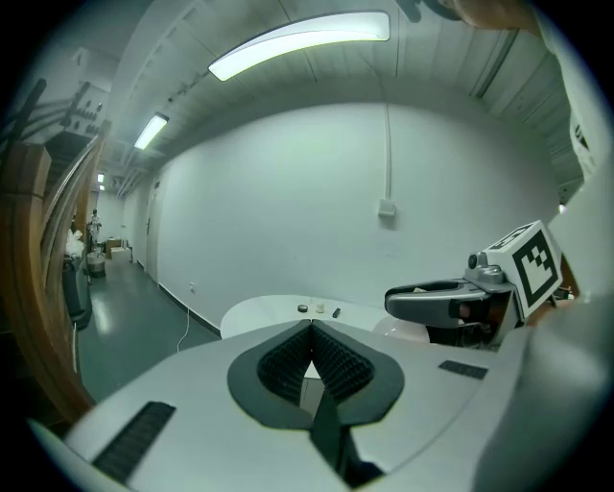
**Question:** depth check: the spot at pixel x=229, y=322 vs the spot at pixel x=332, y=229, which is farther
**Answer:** The spot at pixel x=332, y=229

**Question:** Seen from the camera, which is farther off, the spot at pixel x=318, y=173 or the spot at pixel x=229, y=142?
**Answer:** The spot at pixel x=229, y=142

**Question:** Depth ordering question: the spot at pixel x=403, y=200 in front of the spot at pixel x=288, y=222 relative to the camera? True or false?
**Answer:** True

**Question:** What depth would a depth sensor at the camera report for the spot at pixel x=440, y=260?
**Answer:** 64.8 centimetres

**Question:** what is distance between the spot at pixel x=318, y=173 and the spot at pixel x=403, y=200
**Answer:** 55.6 centimetres

